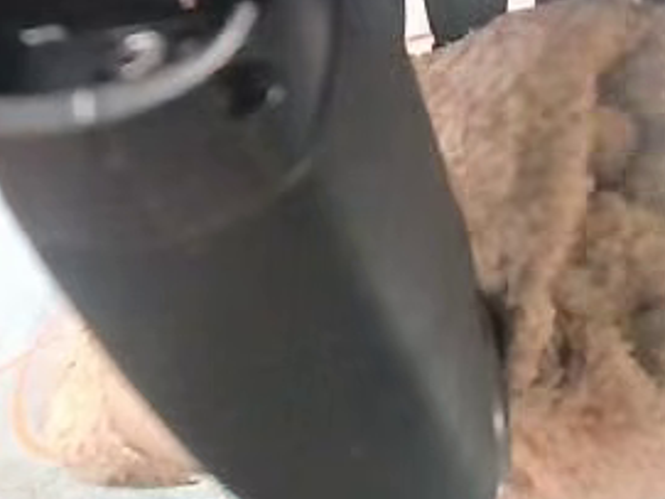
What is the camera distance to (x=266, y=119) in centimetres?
5.4

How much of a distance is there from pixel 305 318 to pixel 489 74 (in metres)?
0.039

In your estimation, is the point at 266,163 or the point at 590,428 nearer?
the point at 266,163

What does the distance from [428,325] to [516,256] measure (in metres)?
0.016

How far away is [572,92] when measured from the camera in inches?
3.14

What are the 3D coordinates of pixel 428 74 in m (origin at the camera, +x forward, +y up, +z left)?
(0.095, 0.023, -0.012)

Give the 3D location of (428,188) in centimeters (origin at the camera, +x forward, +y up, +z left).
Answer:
(6.9, 0.6, -0.9)

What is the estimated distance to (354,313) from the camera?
0.065 meters

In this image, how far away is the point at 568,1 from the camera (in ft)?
0.274

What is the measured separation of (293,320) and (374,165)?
0.015m

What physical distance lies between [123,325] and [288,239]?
0.055 ft

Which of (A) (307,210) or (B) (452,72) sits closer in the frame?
(A) (307,210)

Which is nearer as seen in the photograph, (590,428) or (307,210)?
(307,210)

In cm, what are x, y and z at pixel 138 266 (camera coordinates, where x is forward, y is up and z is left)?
(6.2, -0.1, 1.4)

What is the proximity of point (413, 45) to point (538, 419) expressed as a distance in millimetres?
52

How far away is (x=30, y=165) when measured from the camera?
0.058m

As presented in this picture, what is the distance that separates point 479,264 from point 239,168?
3.5 centimetres

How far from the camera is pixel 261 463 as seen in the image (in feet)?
0.258

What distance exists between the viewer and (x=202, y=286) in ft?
0.207

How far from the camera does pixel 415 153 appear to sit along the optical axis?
67 millimetres

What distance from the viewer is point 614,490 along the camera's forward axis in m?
0.086
